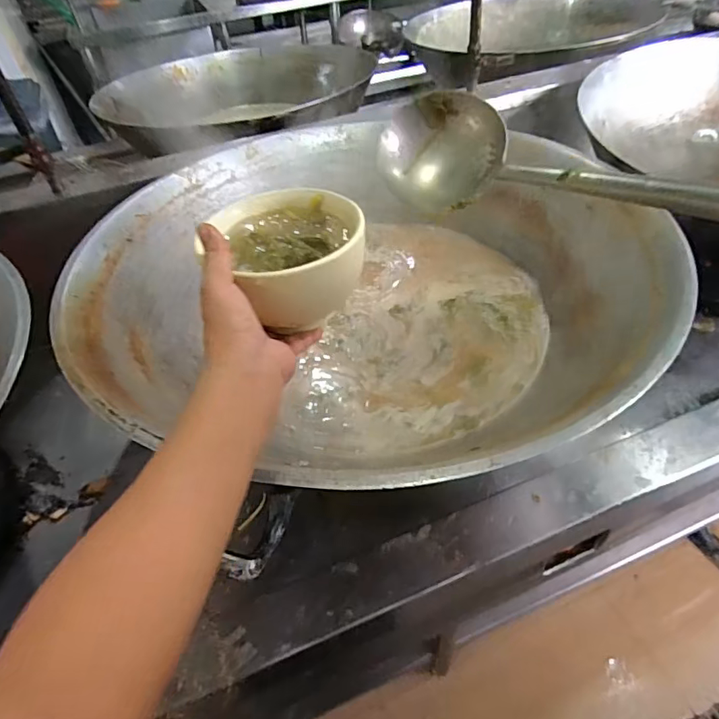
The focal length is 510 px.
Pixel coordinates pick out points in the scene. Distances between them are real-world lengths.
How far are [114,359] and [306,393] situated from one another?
0.231 metres

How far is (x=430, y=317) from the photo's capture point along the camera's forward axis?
0.770 meters

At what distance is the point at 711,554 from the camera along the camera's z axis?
1.361m

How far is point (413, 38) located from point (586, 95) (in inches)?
28.92

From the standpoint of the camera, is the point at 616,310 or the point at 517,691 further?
the point at 517,691

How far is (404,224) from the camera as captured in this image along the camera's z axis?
94.1 centimetres

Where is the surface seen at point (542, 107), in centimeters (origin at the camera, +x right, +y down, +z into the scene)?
(38.9, -53.4, 108.3)

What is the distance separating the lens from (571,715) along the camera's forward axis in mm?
1133

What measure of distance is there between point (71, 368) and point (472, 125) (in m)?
0.477

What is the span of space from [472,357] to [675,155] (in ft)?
2.928

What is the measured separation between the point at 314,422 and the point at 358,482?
0.825 ft

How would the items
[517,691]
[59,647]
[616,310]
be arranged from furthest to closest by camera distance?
[517,691]
[616,310]
[59,647]

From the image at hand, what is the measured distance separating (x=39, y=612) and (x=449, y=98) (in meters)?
0.538

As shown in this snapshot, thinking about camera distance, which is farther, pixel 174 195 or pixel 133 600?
pixel 174 195

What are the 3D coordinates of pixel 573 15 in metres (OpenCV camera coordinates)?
(0.724, -1.162, 1.727)

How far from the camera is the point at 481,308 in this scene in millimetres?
775

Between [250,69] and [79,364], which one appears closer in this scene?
[79,364]

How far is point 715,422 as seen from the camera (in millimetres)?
716

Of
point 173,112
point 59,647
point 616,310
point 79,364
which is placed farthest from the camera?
point 173,112

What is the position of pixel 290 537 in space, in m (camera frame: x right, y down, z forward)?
(-0.089, 0.231, 0.661)

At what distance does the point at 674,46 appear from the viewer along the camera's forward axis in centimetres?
108.5

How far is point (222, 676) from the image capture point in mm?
529

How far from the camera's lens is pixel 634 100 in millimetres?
1132
